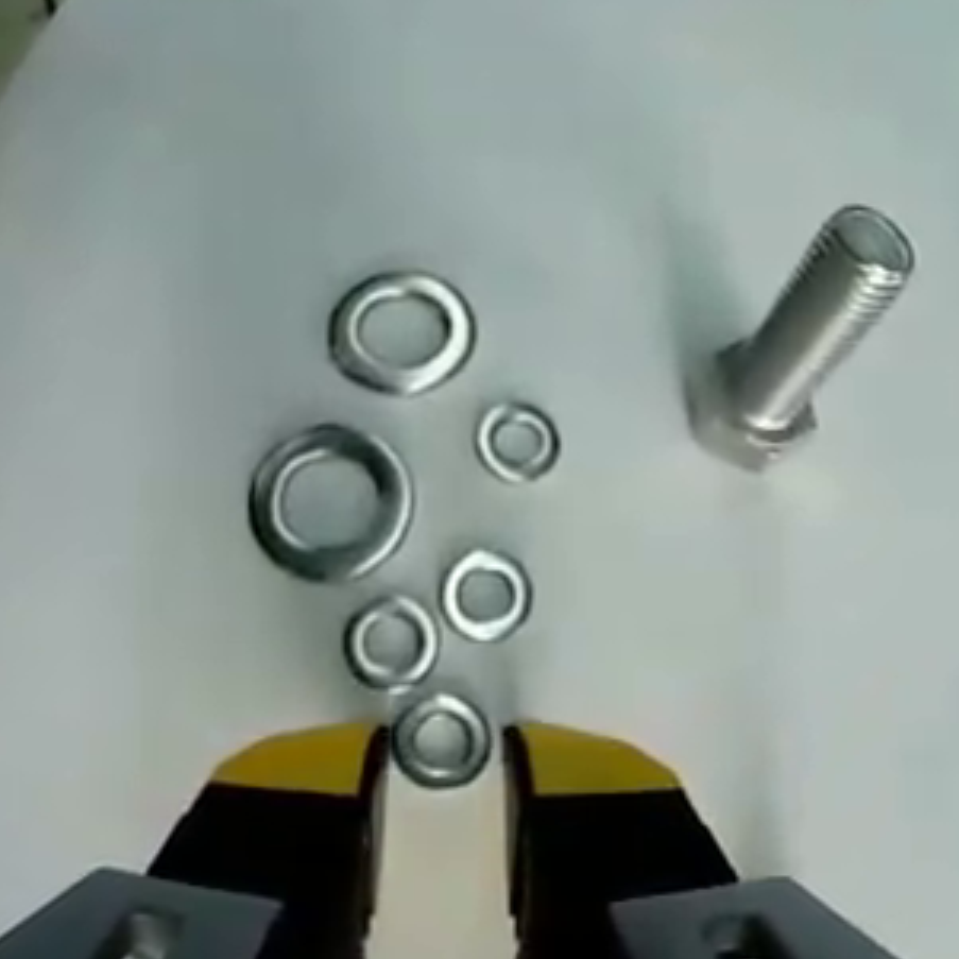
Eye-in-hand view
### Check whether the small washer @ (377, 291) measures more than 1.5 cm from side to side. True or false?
true

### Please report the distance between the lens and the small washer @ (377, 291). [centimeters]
17.0

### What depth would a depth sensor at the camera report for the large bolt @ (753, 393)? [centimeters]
13.5

